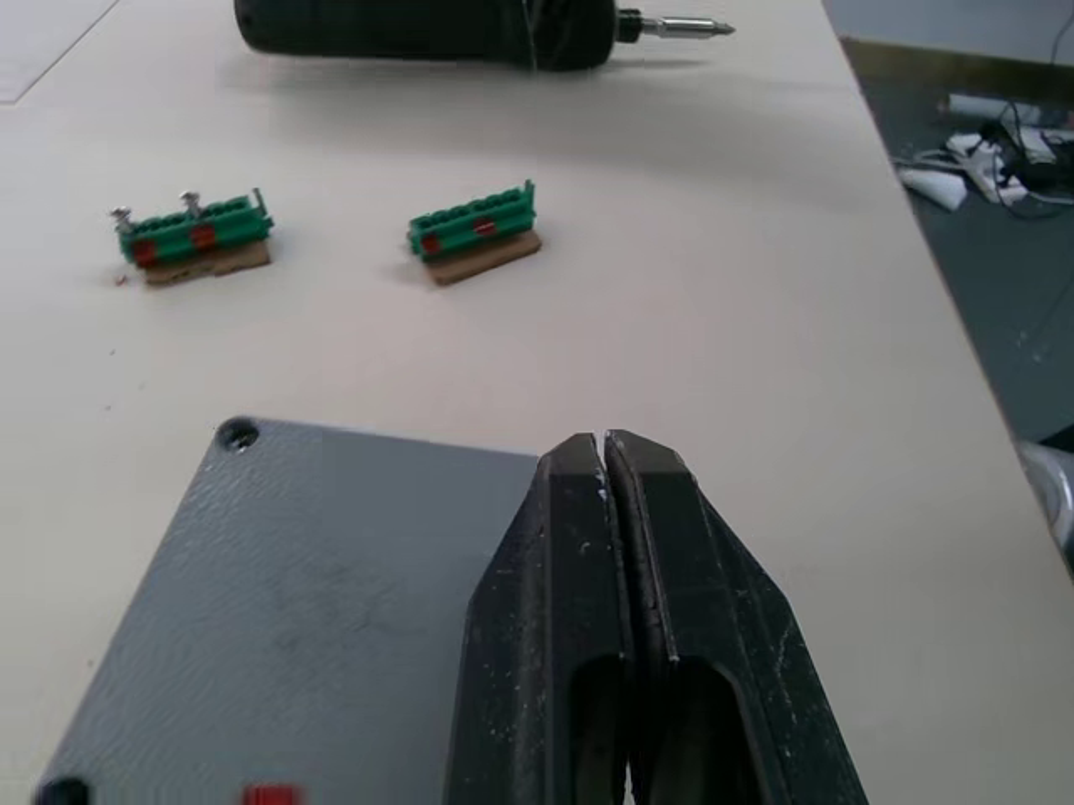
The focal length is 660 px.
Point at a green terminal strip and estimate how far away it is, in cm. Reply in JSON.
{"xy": [445, 233], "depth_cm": 22.2}
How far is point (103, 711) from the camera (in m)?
0.098
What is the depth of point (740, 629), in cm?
6.1
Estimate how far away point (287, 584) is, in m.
0.110
